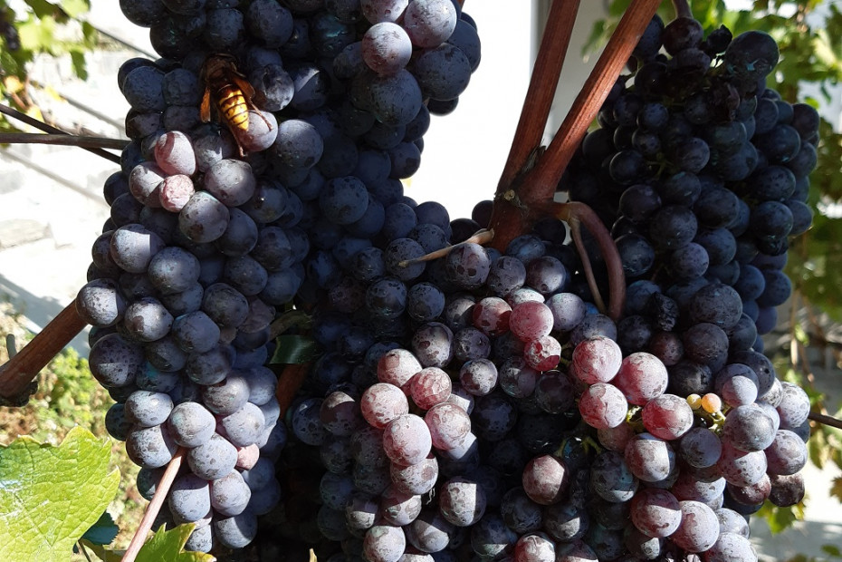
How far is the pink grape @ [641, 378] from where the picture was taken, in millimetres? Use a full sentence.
In this image, the depth of the pink grape @ [641, 378] is roughly 270 millimetres.
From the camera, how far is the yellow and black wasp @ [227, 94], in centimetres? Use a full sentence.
The depth of the yellow and black wasp @ [227, 94] is 26.0 centimetres.
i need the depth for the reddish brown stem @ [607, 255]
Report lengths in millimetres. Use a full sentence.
In camera coordinates, the reddish brown stem @ [607, 255] has a depth of 294 millimetres.
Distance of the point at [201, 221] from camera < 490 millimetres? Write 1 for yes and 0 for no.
1
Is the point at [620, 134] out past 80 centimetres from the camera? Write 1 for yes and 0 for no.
0
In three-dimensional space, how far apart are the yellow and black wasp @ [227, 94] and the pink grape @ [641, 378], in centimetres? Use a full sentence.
Measured in 3D, the distance from the yellow and black wasp @ [227, 94] to the pink grape @ [641, 378] is 13.4 centimetres.
